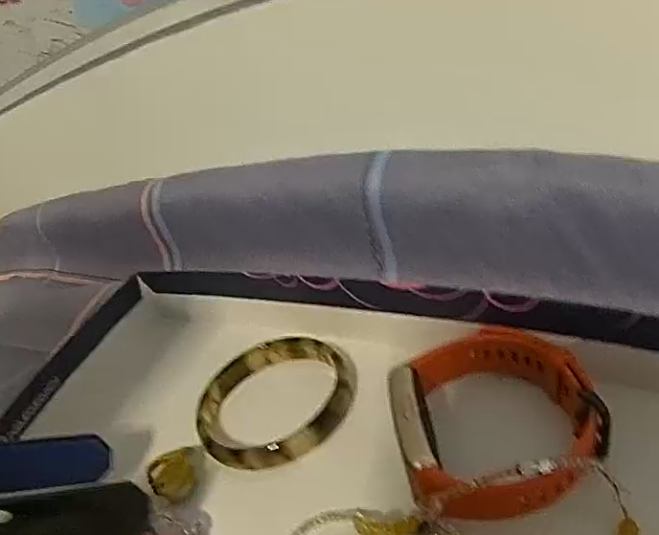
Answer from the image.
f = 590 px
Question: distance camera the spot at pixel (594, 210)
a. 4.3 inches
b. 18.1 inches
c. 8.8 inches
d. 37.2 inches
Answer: c

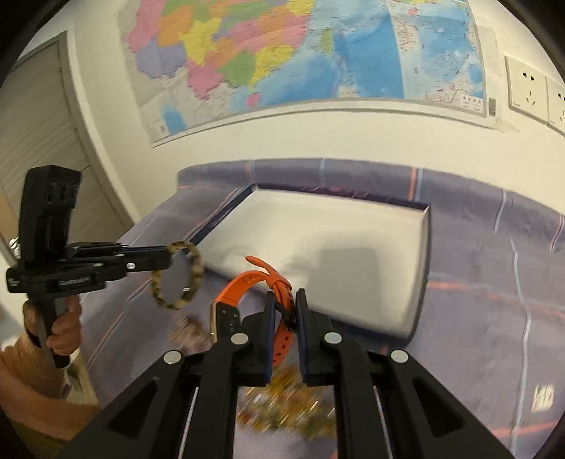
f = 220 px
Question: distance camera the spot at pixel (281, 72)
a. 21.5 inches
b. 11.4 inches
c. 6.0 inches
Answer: b

